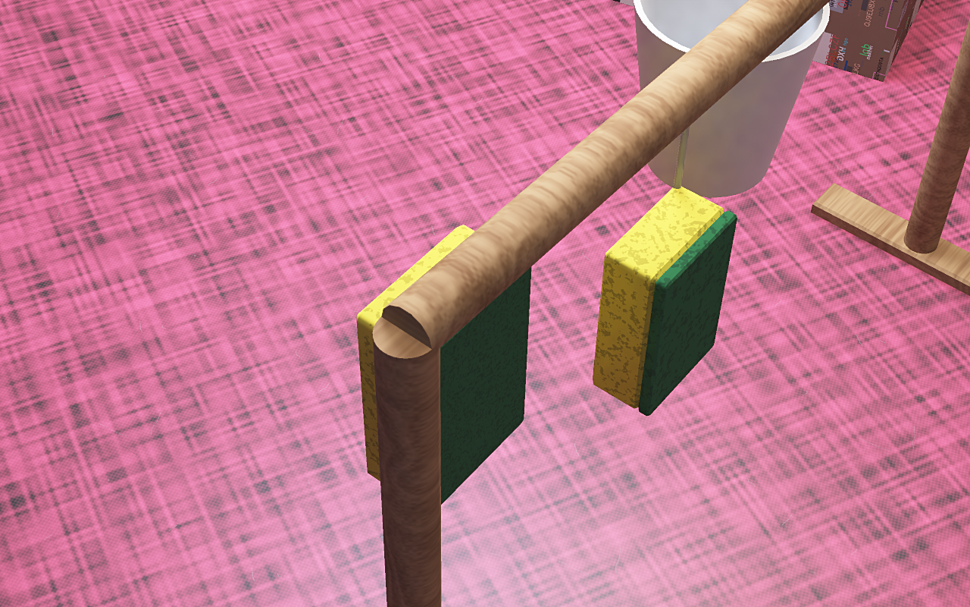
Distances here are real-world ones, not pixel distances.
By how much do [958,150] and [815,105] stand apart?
0.212 meters

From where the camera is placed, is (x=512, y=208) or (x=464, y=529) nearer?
(x=512, y=208)

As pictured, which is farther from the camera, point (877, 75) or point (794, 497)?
point (877, 75)

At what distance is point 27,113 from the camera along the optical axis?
3.994 ft

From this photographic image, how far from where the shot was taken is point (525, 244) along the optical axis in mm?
582

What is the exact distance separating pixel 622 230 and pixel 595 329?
10.0cm

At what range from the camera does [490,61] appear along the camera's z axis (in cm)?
127.0

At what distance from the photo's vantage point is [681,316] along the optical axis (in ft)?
2.268

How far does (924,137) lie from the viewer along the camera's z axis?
1217 mm

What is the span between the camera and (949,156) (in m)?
1.048

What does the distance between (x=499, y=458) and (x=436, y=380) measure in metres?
0.435

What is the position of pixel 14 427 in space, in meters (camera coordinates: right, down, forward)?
(-0.302, 0.079, 1.011)

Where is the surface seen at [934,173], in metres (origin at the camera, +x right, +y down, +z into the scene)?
(0.303, -0.087, 1.063)

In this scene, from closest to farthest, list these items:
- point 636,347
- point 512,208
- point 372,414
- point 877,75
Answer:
point 512,208
point 372,414
point 636,347
point 877,75

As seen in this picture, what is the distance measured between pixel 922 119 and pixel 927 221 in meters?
0.168

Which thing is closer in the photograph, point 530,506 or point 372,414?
point 372,414

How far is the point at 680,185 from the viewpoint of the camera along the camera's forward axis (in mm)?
697

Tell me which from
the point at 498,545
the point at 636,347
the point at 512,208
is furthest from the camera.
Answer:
the point at 498,545

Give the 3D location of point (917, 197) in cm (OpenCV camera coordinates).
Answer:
(29.9, -7.3, 109.0)

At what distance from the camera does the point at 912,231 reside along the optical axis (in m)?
1.107

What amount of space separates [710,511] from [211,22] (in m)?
0.605

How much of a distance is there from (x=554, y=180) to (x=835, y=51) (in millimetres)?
726

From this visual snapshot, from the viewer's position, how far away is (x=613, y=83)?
125.4 centimetres
